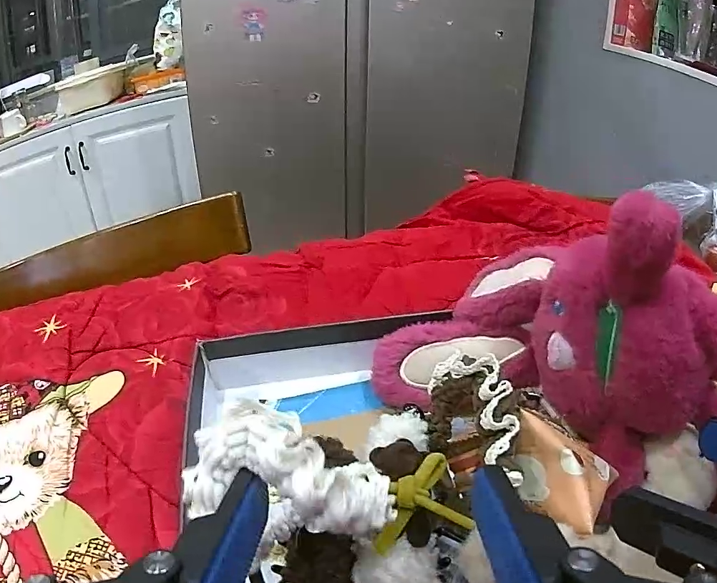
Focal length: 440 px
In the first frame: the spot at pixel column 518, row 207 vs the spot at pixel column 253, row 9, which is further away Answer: spot at pixel column 253, row 9
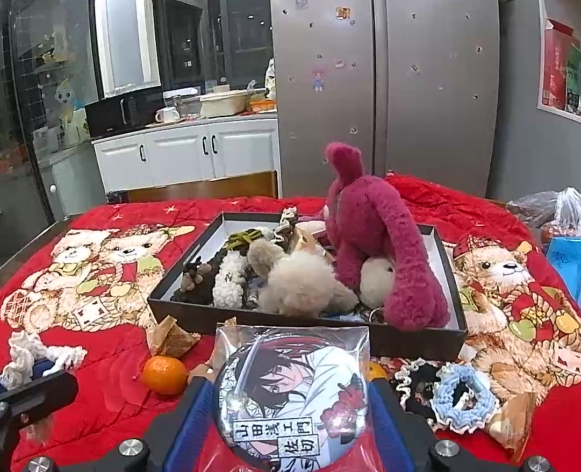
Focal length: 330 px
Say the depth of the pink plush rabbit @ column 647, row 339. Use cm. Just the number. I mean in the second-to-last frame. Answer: 14.2
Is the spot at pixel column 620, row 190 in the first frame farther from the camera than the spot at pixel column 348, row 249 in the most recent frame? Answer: yes
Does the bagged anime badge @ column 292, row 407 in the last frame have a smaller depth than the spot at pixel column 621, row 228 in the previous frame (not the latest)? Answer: yes
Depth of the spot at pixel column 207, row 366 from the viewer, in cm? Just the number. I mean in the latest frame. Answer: 25.1
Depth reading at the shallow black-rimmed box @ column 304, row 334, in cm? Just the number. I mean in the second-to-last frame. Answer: 25.3
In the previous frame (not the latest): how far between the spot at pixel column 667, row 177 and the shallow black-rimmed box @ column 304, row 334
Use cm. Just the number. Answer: 90.3
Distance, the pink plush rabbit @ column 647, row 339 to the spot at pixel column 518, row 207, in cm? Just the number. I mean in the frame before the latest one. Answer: 31.4
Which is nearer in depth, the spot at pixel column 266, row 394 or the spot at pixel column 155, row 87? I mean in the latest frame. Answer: spot at pixel column 266, row 394
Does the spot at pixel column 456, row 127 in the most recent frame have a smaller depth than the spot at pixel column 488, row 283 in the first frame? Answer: no
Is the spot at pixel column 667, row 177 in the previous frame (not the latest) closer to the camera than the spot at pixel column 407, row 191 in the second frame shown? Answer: no
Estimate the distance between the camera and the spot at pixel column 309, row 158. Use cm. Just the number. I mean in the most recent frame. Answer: 137.1
